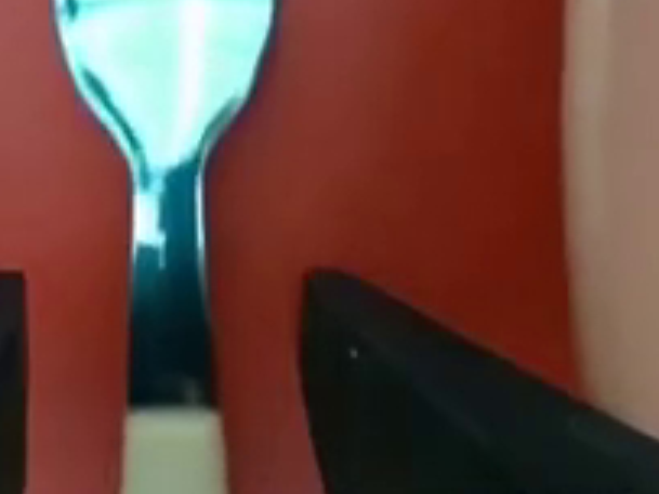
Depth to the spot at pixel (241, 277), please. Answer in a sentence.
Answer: The spot at pixel (241, 277) lies at roughly 0.122 meters from the camera.
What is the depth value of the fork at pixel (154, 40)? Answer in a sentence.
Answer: The fork at pixel (154, 40) has a depth from the camera of 0.111 meters.
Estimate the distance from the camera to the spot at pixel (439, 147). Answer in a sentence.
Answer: The camera is separated from the spot at pixel (439, 147) by 0.123 meters.
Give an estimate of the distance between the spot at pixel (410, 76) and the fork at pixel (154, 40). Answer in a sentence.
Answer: The straight-line distance between the spot at pixel (410, 76) and the fork at pixel (154, 40) is 0.029 meters.
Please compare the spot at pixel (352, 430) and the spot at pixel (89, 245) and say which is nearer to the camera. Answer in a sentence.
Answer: When the spot at pixel (352, 430) and the spot at pixel (89, 245) are compared by distance to the camera, the closer is the spot at pixel (352, 430).
